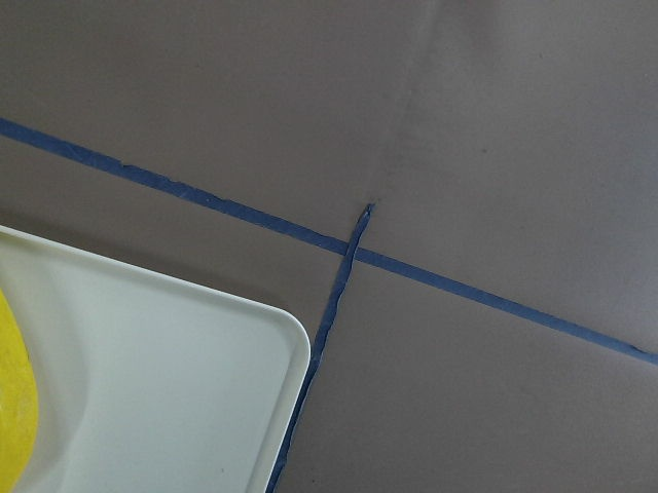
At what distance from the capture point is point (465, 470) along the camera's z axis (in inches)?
15.67

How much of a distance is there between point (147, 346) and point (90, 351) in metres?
0.035

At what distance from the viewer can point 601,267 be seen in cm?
42.1

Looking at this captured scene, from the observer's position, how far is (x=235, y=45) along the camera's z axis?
321mm

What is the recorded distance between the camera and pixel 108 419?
0.315m

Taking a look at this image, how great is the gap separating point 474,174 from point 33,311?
32.6cm

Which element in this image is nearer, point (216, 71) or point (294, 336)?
point (216, 71)

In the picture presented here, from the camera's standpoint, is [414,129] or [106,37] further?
[414,129]

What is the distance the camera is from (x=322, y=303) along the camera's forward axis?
0.352 m

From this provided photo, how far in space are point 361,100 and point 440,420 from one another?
0.260m

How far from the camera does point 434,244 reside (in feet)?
1.226

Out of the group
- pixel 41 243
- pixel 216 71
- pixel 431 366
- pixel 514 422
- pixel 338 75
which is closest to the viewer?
pixel 41 243

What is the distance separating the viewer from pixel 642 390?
446 millimetres

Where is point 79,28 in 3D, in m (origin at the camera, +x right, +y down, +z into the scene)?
(-0.155, -0.137, 0.295)

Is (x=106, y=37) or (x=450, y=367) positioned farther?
(x=450, y=367)

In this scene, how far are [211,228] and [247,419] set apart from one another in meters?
0.138

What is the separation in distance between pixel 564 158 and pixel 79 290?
0.384m

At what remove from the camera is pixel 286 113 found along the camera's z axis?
1.096 feet

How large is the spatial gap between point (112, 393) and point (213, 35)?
0.247 metres

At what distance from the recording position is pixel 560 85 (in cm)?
39.5

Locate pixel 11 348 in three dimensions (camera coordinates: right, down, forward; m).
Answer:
(-0.186, 0.058, 0.279)

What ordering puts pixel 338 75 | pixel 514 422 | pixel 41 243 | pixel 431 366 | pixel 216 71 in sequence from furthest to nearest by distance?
pixel 514 422 > pixel 431 366 > pixel 338 75 > pixel 216 71 > pixel 41 243

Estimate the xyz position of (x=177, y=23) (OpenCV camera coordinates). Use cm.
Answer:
(-9.9, -14.7, 31.0)
